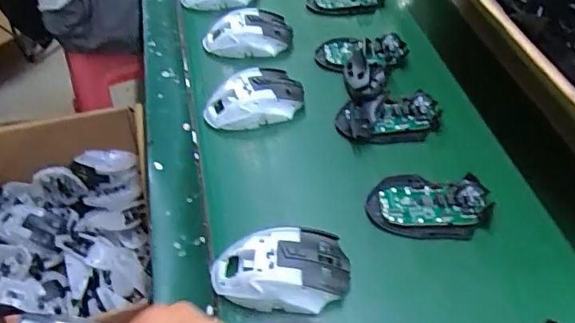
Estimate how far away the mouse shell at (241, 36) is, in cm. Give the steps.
Edge pixels: (203, 38), (292, 38)
Actual size ≈ 11.6 cm
Apparent size = 292 - 203 = 89 px
Focal length ≈ 510 px
Depth = focal length × actual size / apparent size = 510 × 11.6 / 89 = 66.5 cm
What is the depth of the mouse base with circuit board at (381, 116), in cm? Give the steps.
Edge pixels: (335, 126), (442, 112)
Actual size ≈ 11.9 cm
Apparent size = √((442 - 335)² + (126 - 112)²) = 108 px
Depth = focal length × actual size / apparent size = 510 × 11.9 / 108 = 56.2 cm
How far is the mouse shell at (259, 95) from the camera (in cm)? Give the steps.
Edge pixels: (202, 113), (303, 88)
Actual size ≈ 11.7 cm
Apparent size = √((303 - 202)² + (113 - 88)²) = 104 px
Depth = focal length × actual size / apparent size = 510 × 11.7 / 104 = 57.4 cm
